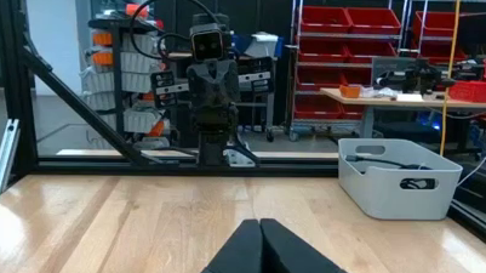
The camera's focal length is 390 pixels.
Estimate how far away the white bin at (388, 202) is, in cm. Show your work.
Real size ≈ 18.2 cm
Edges: (339, 179), (458, 179)
Size in the image = 458 − 339 = 119 px
Depth = focal length × real size ÷ size in the image = 390 × 18.2 ÷ 119 = 59.6 cm
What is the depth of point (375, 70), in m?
2.893
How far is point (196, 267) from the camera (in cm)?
44.7
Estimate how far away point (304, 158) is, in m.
0.820
